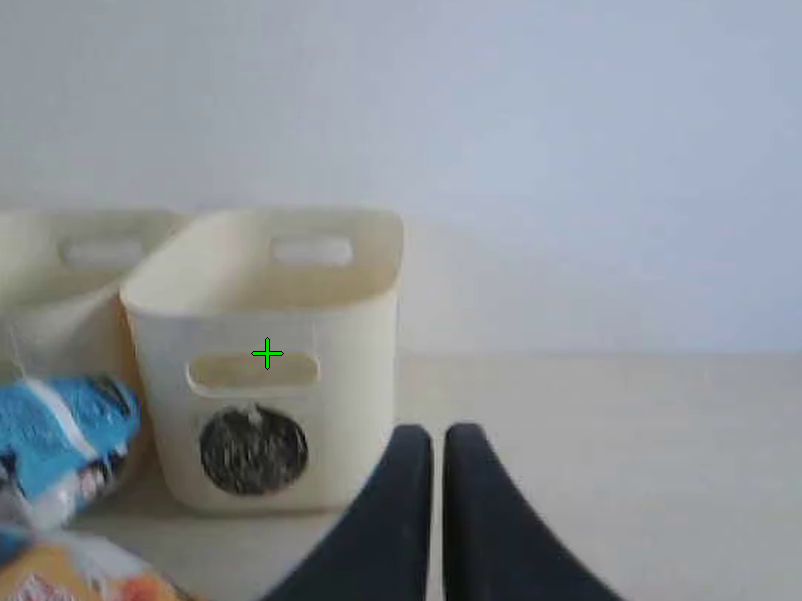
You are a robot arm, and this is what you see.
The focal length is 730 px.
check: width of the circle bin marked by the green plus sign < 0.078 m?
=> No
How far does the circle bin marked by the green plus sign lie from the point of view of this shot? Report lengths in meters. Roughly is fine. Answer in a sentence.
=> From the lens, the circle bin marked by the green plus sign is about 0.44 m away.
